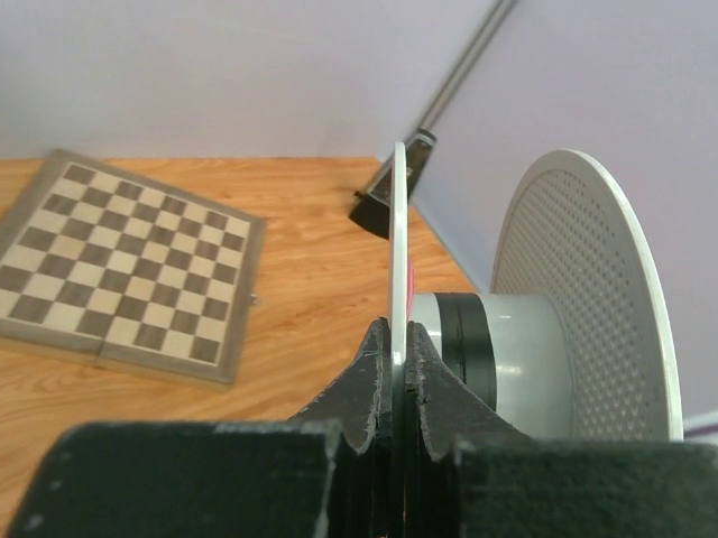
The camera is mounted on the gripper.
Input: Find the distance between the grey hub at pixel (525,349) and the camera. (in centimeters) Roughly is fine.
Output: Approx. 16 centimetres.
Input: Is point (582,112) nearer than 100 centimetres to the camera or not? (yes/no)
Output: Yes.
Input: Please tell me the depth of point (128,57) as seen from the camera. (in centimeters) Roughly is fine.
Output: Approx. 64 centimetres.
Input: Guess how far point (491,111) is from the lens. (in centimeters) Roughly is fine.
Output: Approx. 95 centimetres.
